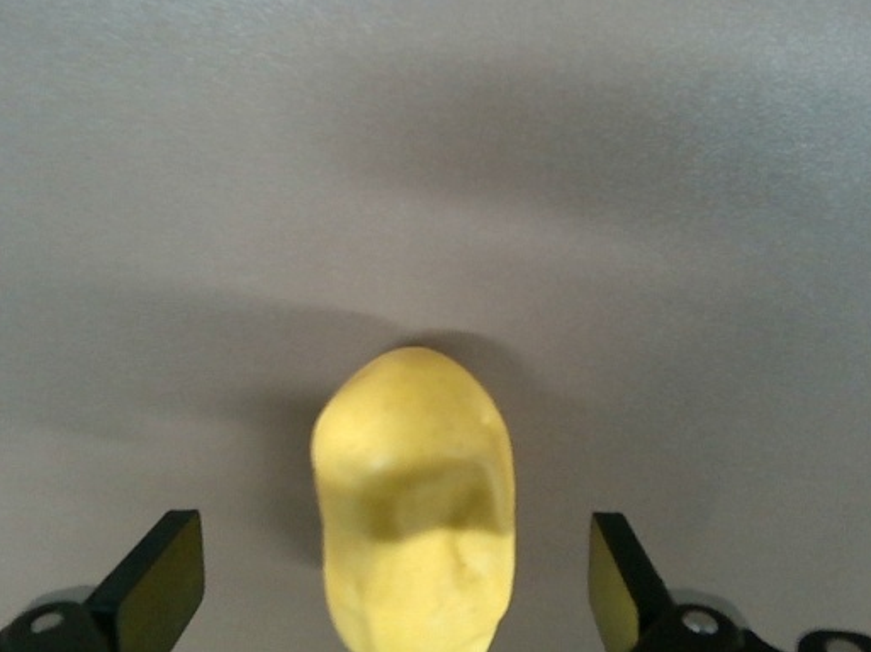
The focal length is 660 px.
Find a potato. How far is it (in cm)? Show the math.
Pixel: (411, 528)
Edges: (321, 526), (515, 507)
Span in pixels = sqrt((515 - 321)^2 + (526 - 507)^2) = 195 px
Real span ≈ 4.5 cm
Depth = focal length * real span / span in pixels = 660 * 4.5 / 195 = 15.2 cm
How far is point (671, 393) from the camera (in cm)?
18.3
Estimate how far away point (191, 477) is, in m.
0.194
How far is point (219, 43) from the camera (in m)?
0.151
